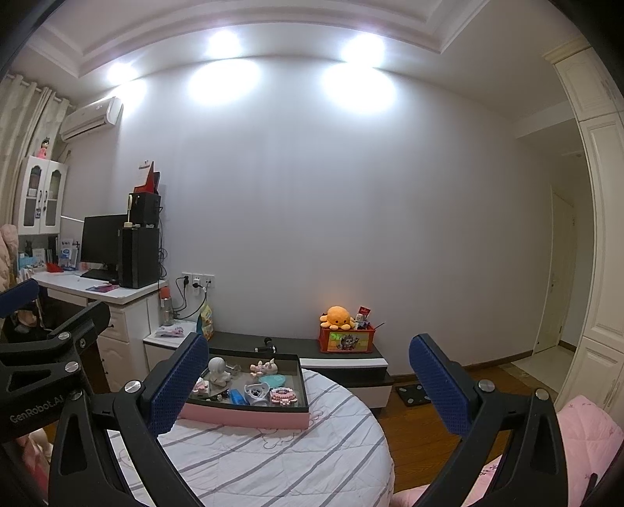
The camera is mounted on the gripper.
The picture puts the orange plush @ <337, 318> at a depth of 1.40 meters.
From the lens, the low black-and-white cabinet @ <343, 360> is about 1.31 meters away.
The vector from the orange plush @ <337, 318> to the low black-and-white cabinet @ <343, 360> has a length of 0.25 meters.
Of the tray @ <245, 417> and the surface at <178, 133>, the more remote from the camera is the surface at <178, 133>.
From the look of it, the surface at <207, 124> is 1.39 meters from the camera.
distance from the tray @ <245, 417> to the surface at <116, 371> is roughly 1.26 meters
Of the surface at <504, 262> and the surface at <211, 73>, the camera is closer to the surface at <211, 73>.
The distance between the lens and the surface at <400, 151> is 1.50 meters.
